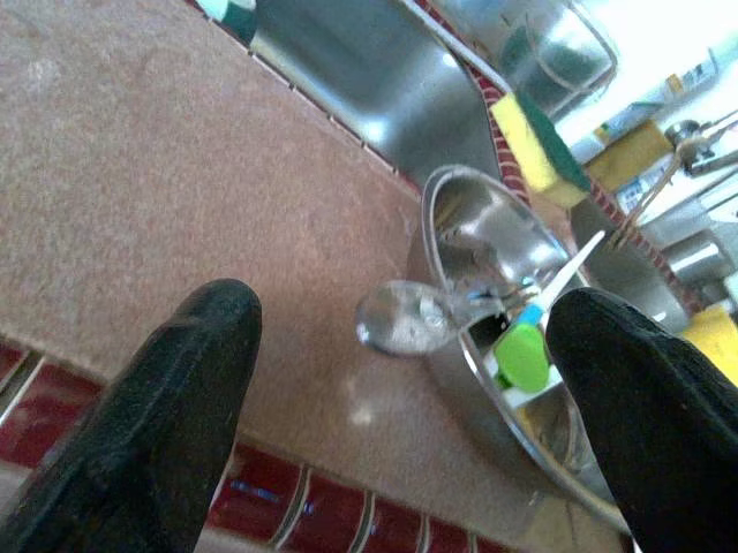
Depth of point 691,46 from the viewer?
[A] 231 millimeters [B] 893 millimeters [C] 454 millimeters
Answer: C
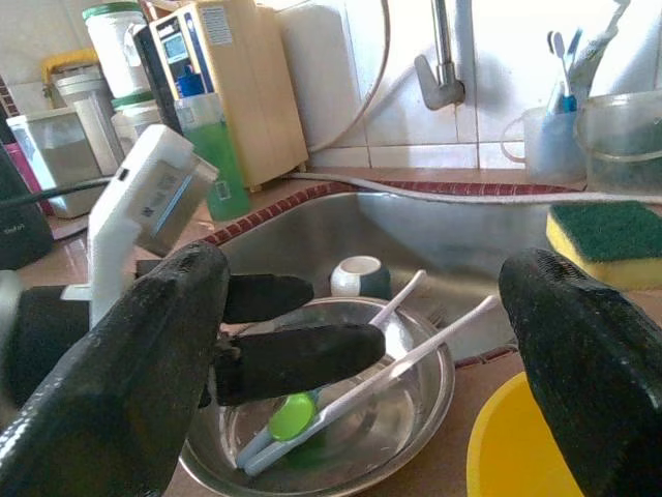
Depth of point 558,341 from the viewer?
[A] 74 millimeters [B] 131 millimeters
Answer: A
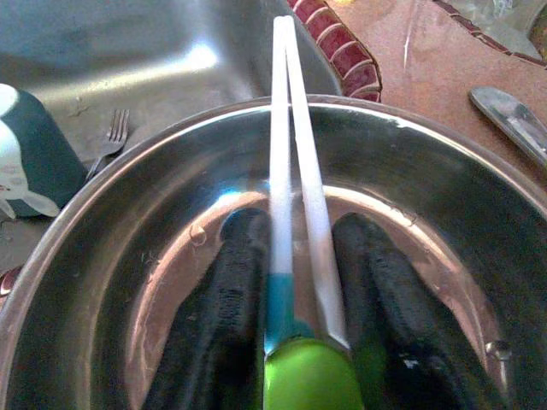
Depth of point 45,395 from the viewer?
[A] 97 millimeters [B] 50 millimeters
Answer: A
